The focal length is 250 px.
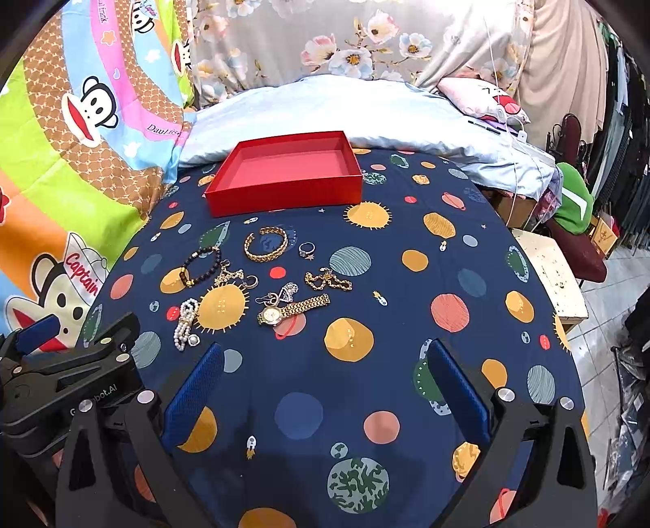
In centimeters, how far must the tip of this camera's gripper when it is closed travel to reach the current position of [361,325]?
12.3

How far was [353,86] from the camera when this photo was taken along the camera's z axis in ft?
3.11

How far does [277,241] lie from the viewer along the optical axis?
0.33 metres

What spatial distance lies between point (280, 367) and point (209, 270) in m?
0.16

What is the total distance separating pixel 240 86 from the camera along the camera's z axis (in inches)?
38.86

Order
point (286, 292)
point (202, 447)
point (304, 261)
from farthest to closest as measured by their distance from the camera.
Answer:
point (304, 261)
point (286, 292)
point (202, 447)

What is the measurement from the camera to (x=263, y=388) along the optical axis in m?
0.21

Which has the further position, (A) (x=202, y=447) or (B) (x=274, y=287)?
(B) (x=274, y=287)

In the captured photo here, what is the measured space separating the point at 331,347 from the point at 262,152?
47.4cm

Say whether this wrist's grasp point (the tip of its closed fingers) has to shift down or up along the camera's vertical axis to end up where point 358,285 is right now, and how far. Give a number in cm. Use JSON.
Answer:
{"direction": "up", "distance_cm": 2.3}

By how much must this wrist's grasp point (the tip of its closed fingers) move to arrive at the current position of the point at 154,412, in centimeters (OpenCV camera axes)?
(-5.6, 0.8, -7.2)

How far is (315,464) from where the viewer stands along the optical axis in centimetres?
16.0

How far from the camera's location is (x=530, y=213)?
63.2 cm

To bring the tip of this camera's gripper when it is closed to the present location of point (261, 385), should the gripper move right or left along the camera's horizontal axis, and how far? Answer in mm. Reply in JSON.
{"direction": "left", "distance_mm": 61}

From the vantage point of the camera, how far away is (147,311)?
0.855ft

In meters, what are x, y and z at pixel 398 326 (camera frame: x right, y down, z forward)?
(0.073, 0.054, 0.242)

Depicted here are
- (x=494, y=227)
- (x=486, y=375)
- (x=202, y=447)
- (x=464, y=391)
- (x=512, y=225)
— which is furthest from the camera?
(x=512, y=225)

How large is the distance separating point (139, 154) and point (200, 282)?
46.1cm

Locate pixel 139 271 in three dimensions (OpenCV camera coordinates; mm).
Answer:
(-285, -3, 309)

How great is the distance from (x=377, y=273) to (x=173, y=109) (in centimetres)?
85.1

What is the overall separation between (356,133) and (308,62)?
83.2 cm

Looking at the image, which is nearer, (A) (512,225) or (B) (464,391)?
(B) (464,391)

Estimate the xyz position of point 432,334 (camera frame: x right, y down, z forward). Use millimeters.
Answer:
(107, 62, 234)

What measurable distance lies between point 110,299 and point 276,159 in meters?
0.43

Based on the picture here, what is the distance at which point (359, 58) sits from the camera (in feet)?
2.95

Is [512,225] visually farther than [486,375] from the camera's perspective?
Yes

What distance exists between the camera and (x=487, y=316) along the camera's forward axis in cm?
24.1
